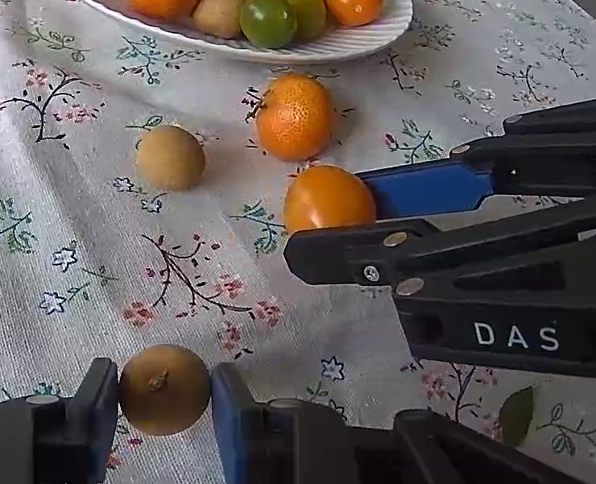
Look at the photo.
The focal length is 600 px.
What's the distance from my viewpoint to the spot at pixel (575,93)? Measure in centimetres.
Answer:
Roughly 40.3cm
What depth would a depth sensor at the camera report for the spot at pixel (517,426)? Measure in centimetres.
Answer:
Roughly 21.0cm
what depth is the spot at pixel (543,264) at
Measure in centimetres.
Answer:
Roughly 12.1cm
Estimate how far from the lens the spot at pixel (287,7) is. Measure in centimetres.
Answer:
Roughly 26.9cm
Camera-to-spot at pixel (241,293) range? Measure in centimetres.
Answer:
Roughly 21.3cm
